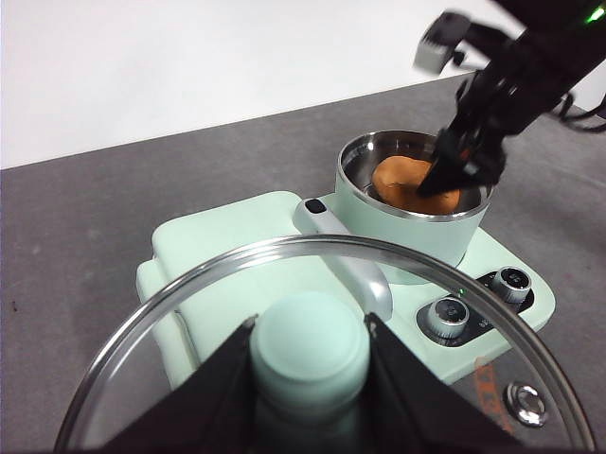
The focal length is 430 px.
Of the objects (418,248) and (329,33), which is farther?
(329,33)

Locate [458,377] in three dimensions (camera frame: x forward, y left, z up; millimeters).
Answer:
(365, -125, -127)

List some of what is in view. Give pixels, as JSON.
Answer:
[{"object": "lid", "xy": [170, 312]}]

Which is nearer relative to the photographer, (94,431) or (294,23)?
(94,431)

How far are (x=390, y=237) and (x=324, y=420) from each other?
319 mm

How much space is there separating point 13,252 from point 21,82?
236mm

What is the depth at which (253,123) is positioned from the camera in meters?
0.78

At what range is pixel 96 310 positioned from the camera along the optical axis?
0.45 metres

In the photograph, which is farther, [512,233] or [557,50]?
[512,233]

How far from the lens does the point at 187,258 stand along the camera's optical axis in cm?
40.0

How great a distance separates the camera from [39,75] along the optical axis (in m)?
0.58

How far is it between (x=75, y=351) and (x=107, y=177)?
296mm

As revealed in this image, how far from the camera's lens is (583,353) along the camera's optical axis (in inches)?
17.90

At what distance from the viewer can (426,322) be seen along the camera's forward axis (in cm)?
38.2

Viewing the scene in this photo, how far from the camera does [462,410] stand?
2.93 inches

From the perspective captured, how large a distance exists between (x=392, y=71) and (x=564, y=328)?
24.16 inches

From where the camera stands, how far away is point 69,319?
0.45 m

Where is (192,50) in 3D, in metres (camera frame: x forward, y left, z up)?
(0.664, 0.180, 0.273)
